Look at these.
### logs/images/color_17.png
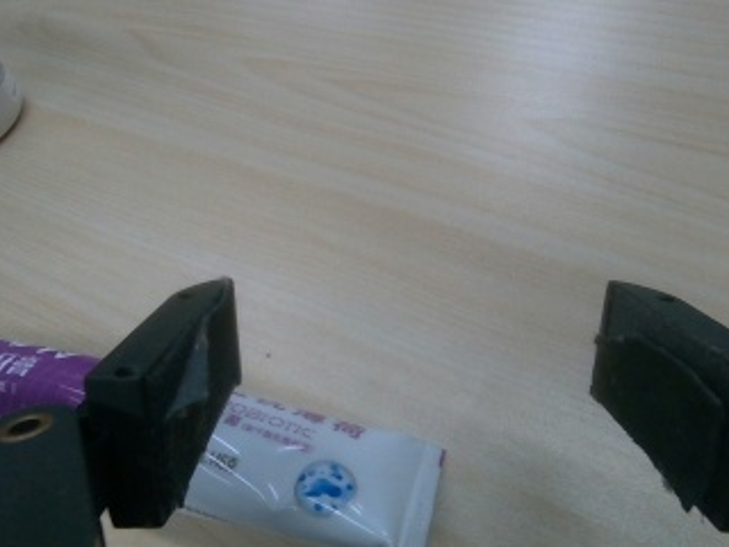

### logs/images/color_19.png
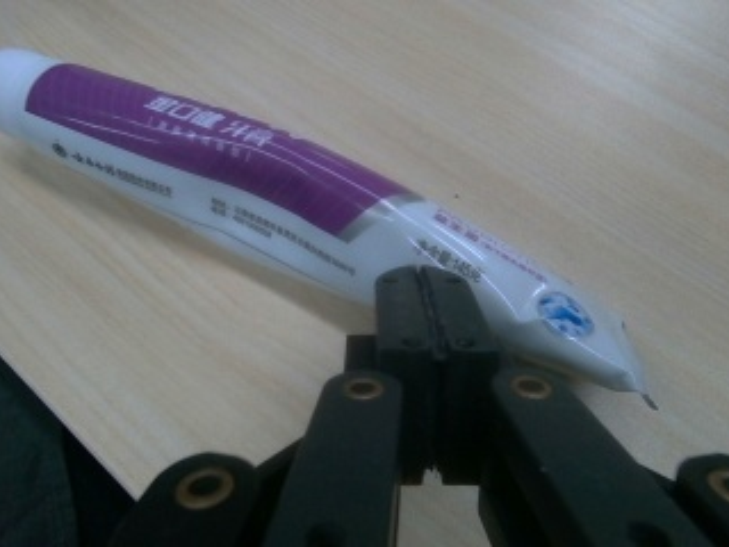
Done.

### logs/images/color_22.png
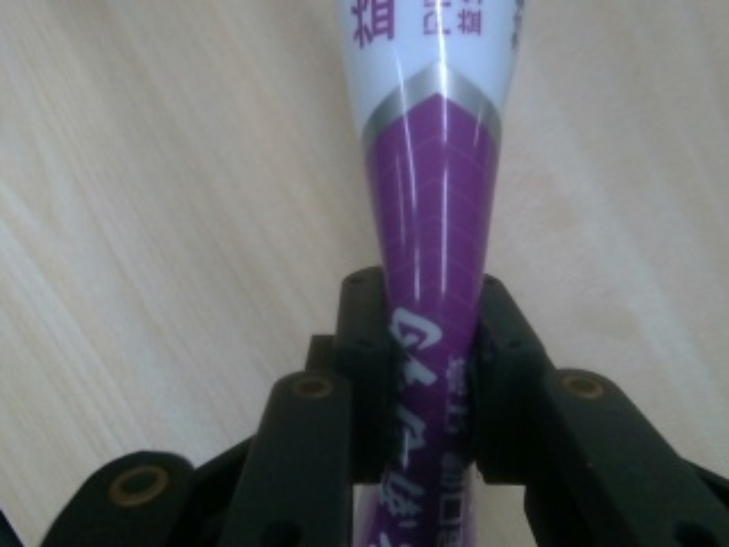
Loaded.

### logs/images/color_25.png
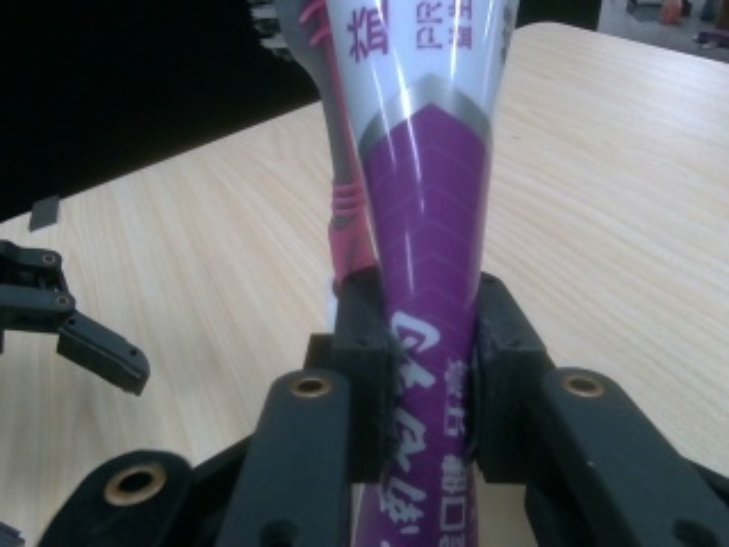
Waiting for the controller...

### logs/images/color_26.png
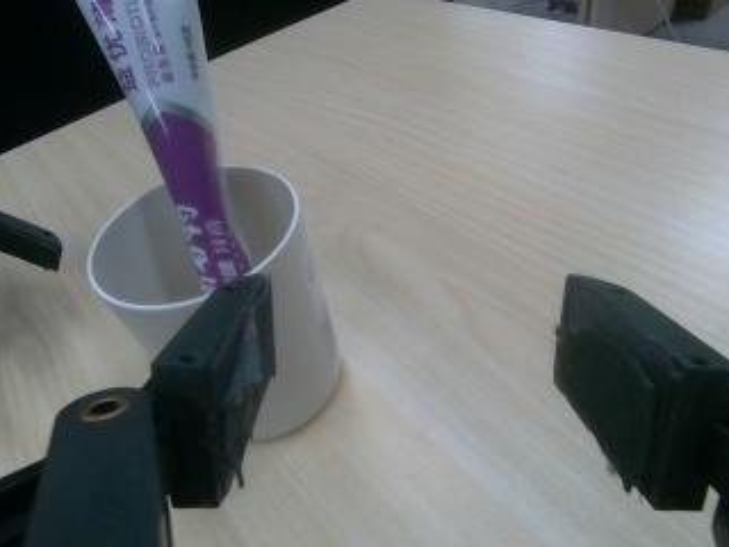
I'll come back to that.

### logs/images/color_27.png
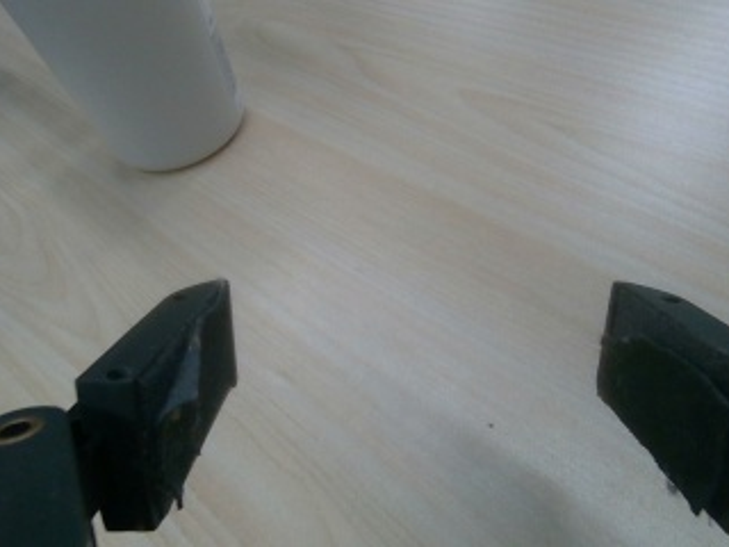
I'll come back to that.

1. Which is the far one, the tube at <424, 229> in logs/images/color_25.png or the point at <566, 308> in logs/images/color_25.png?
point at <566, 308> in logs/images/color_25.png
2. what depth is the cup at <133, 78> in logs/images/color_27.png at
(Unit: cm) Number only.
20.0
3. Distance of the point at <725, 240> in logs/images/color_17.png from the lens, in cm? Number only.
16.1
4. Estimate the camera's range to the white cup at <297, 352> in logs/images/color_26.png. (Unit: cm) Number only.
19.0
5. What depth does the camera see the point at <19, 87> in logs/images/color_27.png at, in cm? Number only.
31.8
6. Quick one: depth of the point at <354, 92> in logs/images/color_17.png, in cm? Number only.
22.7
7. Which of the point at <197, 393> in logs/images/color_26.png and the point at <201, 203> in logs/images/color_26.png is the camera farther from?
point at <201, 203> in logs/images/color_26.png
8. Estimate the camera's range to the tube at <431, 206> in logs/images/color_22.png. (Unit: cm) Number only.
7.5
